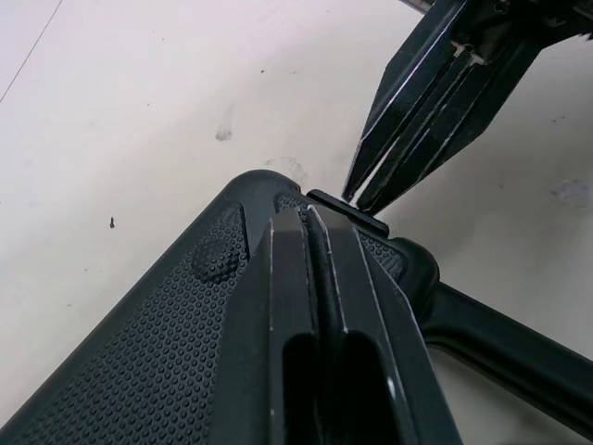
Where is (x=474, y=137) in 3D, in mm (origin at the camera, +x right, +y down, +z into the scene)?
(55, -26, 111)

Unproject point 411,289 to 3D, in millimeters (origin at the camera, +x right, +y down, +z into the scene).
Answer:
(33, 19, 103)

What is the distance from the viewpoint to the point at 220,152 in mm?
197

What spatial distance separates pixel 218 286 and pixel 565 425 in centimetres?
10.3

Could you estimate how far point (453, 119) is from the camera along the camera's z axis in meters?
0.109

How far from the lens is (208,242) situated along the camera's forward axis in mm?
104

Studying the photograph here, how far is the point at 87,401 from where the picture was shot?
8.8 centimetres

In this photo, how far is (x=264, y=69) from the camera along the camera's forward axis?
0.229 m

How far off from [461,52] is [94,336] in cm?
13.5

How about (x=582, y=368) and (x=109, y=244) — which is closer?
(x=582, y=368)

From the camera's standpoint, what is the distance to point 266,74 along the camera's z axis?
0.742 feet

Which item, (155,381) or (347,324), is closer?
(347,324)

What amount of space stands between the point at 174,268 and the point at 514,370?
0.101 metres

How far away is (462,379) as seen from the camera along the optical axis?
11.1 centimetres

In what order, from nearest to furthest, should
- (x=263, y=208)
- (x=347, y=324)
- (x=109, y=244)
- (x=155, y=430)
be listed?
1. (x=347, y=324)
2. (x=155, y=430)
3. (x=263, y=208)
4. (x=109, y=244)

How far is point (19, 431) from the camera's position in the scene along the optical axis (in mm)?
87

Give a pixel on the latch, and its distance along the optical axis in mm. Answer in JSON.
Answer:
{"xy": [347, 205], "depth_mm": 119}

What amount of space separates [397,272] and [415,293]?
0.010 m
